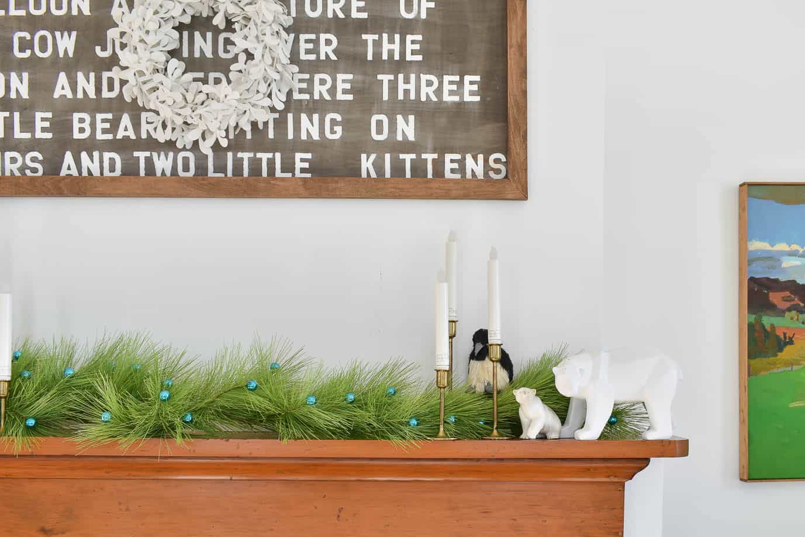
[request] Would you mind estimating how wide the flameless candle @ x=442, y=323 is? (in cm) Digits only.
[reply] 2.4
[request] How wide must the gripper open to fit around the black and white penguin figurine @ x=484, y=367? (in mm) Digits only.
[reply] 96
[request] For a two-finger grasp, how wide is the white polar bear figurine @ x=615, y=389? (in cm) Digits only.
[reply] 23.6
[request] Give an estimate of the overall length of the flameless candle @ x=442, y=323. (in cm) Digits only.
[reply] 19.6
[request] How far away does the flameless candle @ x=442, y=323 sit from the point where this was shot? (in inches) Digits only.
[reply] 67.6
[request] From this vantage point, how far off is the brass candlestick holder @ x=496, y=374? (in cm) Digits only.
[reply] 176.8
